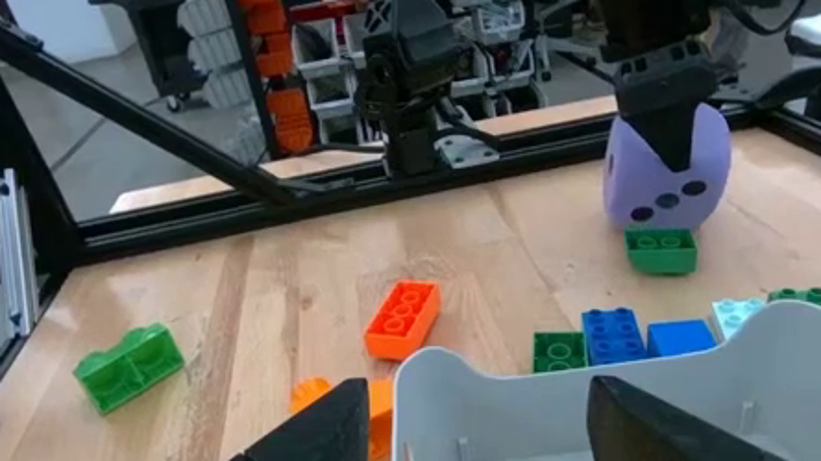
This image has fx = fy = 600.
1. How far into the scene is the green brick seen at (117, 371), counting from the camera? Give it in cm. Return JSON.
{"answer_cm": 39.8}
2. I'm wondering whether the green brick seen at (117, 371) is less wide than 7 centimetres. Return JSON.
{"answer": true}
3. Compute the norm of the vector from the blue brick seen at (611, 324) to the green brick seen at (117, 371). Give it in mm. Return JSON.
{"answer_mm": 320}
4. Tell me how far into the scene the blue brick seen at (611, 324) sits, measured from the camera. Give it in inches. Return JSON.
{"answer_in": 13.8}
